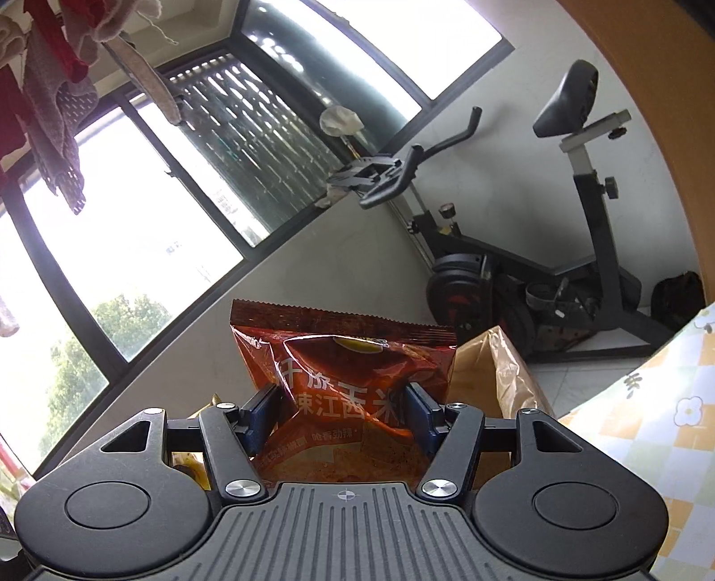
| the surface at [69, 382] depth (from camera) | 1001 mm |
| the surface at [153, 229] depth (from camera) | 1218 mm |
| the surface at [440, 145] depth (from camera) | 1013 mm |
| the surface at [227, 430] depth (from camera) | 80 mm |
